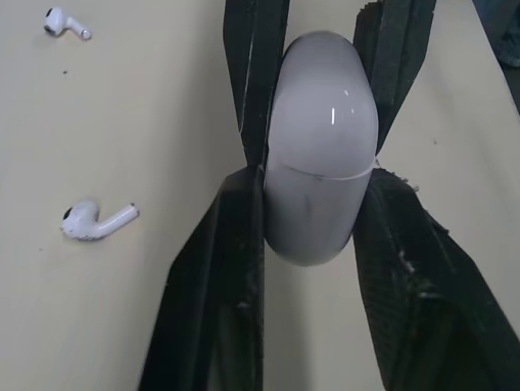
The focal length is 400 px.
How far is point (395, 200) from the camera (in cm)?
7.2
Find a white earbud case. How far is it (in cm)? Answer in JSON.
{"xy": [319, 155], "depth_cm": 7.0}
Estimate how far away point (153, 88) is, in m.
0.226
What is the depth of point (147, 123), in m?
0.211
